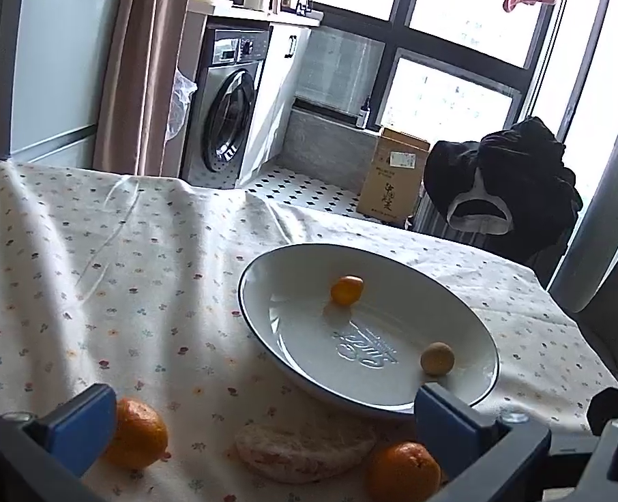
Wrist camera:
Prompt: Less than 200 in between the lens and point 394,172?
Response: Yes.

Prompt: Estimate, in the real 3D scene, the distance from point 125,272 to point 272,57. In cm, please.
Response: Roughly 204.8 cm.

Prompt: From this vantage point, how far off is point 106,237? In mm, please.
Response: Roughly 440 mm.

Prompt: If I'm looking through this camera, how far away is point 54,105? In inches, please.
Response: Roughly 39.3 in.

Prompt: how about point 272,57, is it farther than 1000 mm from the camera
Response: Yes.

